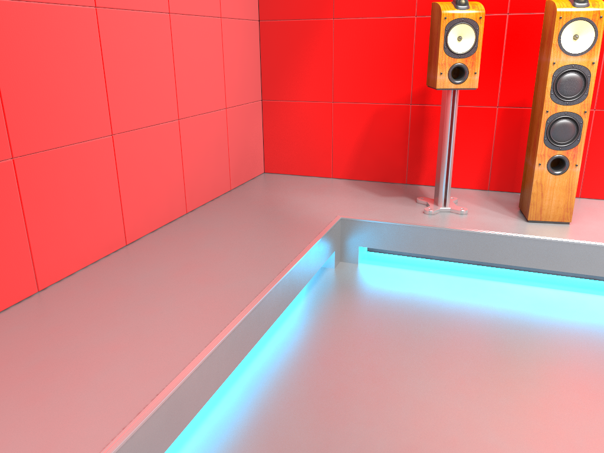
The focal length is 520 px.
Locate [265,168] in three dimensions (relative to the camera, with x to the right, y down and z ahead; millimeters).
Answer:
(-255, -409, 3680)

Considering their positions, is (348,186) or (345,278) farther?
(348,186)

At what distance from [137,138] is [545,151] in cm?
191

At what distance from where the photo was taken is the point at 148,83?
2397mm

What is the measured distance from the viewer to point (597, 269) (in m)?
2.36

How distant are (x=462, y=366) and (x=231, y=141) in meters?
1.94

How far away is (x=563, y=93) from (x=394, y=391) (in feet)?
5.24

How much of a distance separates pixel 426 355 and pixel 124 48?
1.76 m

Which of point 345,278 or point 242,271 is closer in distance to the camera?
point 242,271

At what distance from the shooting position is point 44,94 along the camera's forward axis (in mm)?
1861

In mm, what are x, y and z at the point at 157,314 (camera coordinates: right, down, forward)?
(-488, 297, 1763)

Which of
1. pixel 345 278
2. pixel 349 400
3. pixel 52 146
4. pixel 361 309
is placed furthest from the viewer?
pixel 345 278

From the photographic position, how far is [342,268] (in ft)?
8.93

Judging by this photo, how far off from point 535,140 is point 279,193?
1443mm

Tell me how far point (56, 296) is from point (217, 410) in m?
0.74

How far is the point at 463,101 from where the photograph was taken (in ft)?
10.1

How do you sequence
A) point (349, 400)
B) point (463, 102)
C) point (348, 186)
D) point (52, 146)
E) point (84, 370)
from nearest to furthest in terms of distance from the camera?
point (84, 370) → point (349, 400) → point (52, 146) → point (463, 102) → point (348, 186)

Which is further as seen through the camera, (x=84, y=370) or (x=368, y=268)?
(x=368, y=268)

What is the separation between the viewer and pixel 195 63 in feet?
8.98

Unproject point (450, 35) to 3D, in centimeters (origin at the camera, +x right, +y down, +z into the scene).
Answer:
(70, -91, 248)

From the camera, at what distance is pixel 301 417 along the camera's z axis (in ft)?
5.38

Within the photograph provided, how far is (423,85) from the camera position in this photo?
3.13 metres

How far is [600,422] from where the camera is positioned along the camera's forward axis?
1.61 metres
